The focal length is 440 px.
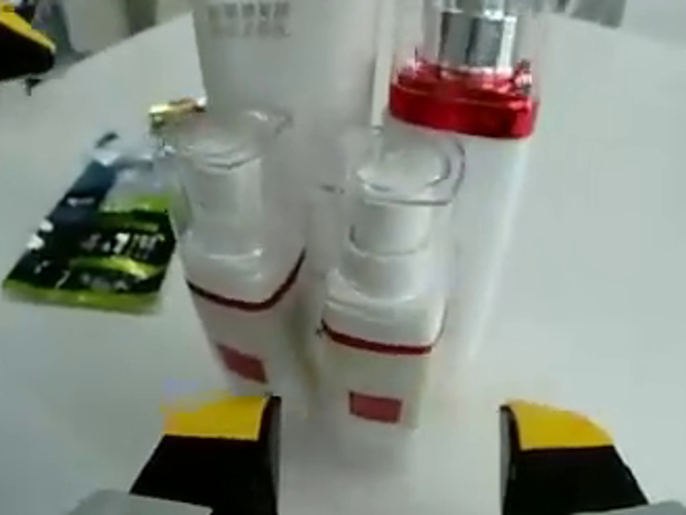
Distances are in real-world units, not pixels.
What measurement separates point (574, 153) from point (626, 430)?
253 mm

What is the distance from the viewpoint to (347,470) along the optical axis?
0.508 feet

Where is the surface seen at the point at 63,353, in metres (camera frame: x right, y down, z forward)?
(-0.143, 0.053, 0.189)

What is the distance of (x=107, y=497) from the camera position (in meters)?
0.060

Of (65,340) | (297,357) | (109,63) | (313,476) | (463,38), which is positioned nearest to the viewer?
(463,38)

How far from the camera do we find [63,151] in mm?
343

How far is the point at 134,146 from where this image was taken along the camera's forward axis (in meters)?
0.342

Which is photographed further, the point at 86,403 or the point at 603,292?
the point at 603,292

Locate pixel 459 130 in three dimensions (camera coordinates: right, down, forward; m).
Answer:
(0.026, -0.029, 0.095)

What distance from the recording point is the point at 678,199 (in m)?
0.278

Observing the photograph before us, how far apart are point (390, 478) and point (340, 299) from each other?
9.5 cm

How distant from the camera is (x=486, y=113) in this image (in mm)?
92

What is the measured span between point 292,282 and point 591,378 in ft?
0.489

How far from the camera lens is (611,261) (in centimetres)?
23.1

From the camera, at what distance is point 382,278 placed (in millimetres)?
90

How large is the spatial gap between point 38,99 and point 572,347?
0.631m

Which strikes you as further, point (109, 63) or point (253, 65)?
point (109, 63)

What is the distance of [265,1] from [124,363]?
17.1 cm

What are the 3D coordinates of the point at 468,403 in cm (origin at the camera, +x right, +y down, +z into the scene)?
(5.1, 6.3, 17.4)

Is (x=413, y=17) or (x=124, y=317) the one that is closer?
(x=413, y=17)

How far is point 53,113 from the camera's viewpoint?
41.2 centimetres

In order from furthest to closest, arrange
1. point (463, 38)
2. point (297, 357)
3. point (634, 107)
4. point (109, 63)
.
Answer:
1. point (109, 63)
2. point (634, 107)
3. point (297, 357)
4. point (463, 38)

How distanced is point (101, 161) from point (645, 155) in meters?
0.482
